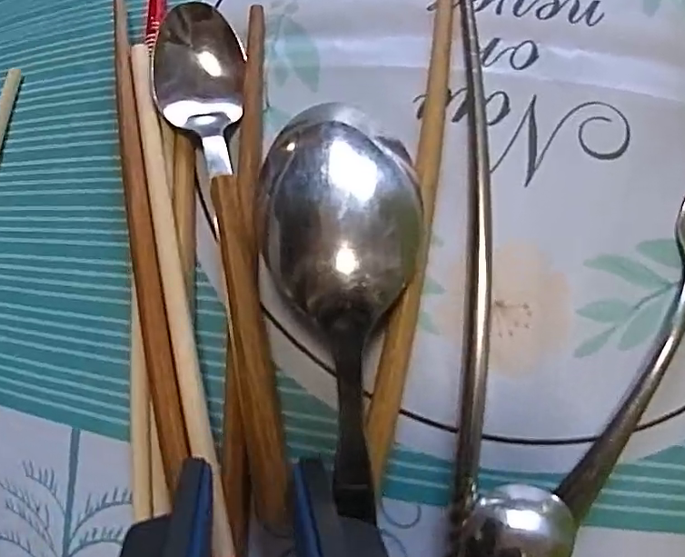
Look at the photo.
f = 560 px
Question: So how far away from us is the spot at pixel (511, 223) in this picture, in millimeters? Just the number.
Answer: 134

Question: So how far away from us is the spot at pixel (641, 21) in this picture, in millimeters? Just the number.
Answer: 137

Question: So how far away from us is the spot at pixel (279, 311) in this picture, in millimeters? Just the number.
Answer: 140

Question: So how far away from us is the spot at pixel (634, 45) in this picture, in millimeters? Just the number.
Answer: 136

